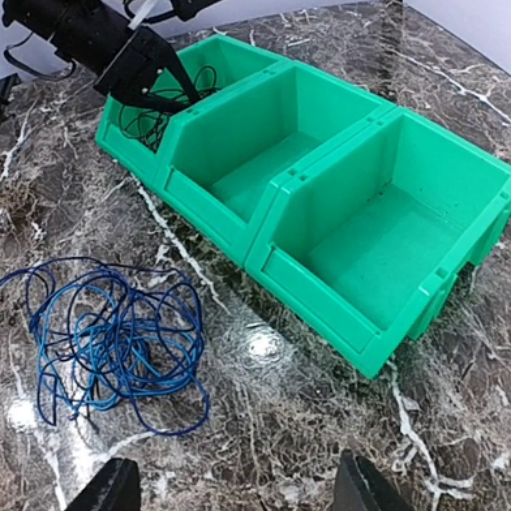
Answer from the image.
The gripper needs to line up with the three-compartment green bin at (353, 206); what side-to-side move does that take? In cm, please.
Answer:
9.6 right
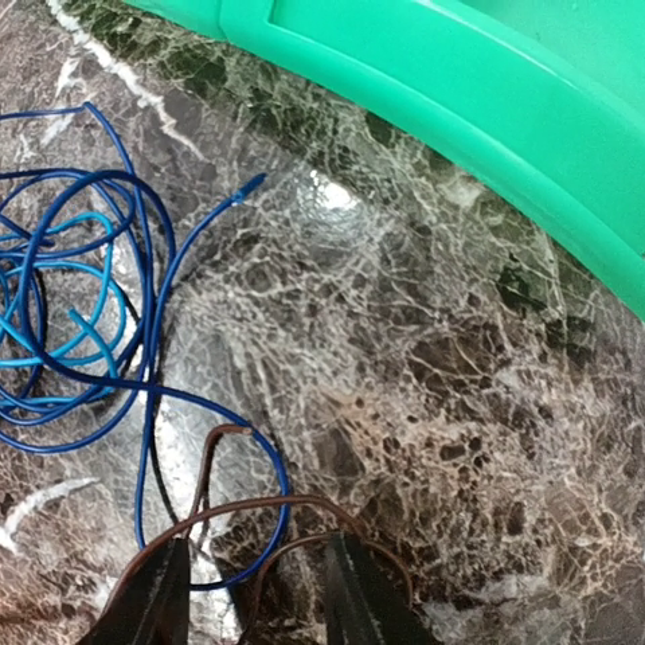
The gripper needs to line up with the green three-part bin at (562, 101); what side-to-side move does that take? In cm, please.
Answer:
5.0 right
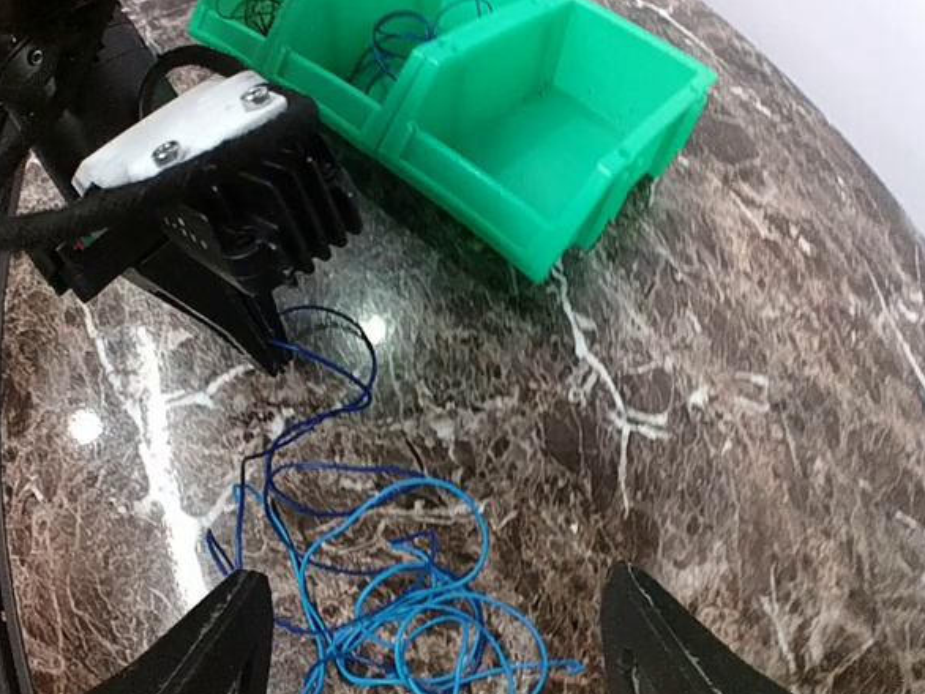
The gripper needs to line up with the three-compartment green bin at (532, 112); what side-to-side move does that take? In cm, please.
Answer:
6.7 right
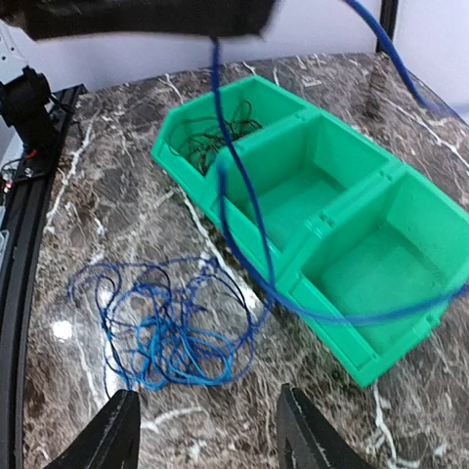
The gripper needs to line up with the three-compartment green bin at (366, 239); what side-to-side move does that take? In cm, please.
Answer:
17.2 right
